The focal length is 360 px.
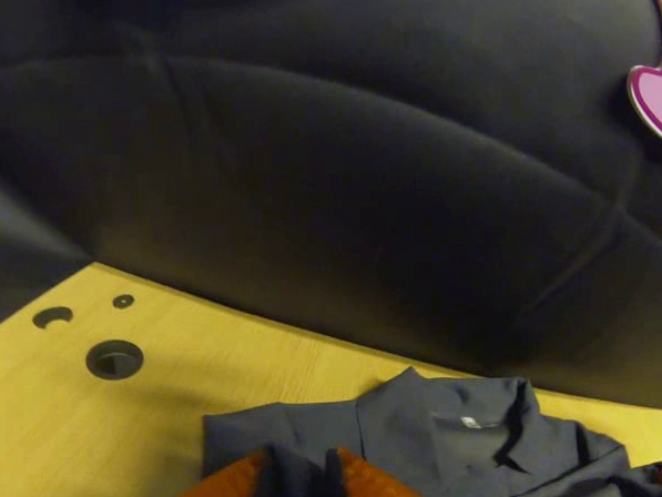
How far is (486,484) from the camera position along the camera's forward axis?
8.50 inches

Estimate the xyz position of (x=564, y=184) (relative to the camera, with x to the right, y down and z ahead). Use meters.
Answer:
(0.153, -0.053, 0.194)

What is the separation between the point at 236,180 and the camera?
23.3cm

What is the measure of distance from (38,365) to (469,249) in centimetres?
39.3

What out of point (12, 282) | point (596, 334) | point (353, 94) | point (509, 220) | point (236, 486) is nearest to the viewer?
point (236, 486)

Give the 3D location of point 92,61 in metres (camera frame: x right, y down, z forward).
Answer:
(-0.165, -0.165, 0.180)

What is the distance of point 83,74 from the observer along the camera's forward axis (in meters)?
0.19

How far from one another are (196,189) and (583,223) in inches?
10.95

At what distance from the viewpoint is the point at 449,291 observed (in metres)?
0.26

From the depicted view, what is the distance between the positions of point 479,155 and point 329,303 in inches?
7.10

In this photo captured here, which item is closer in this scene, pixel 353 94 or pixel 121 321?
pixel 353 94

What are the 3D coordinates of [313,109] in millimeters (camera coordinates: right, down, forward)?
(-9, -95, 197)

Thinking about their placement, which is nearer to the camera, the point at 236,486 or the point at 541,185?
the point at 236,486

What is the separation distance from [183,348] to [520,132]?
34.4 centimetres

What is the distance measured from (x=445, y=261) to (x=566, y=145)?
12.8 centimetres

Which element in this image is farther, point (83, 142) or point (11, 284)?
point (11, 284)

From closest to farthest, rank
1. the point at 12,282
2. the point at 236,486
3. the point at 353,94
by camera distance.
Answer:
the point at 236,486
the point at 353,94
the point at 12,282

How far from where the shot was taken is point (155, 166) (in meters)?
0.23

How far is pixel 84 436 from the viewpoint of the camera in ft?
0.61

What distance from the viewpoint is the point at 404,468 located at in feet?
0.74

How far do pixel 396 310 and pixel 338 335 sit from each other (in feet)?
0.25

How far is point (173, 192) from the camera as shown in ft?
0.80

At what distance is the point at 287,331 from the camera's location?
35.7 cm
